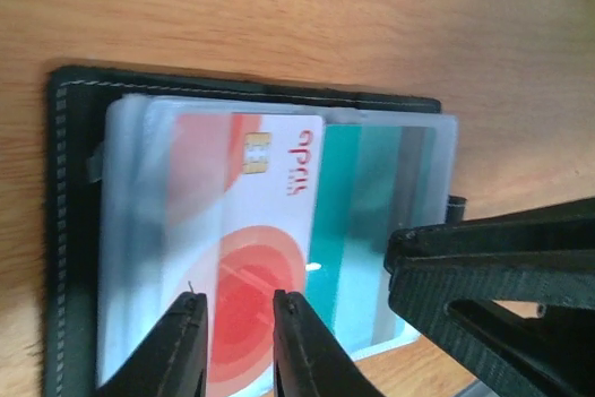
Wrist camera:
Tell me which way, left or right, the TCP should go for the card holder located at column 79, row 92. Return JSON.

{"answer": "left"}

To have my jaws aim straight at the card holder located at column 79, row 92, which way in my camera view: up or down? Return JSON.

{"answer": "up"}

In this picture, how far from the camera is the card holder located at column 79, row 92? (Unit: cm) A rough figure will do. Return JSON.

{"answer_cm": 10}

